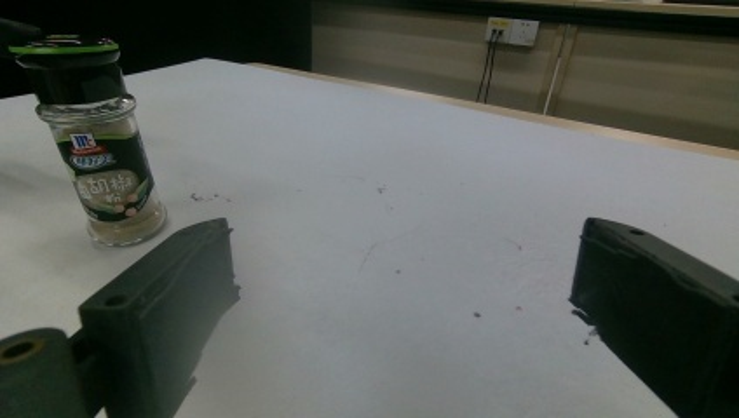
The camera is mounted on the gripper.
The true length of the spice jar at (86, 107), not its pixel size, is 0.109 metres.
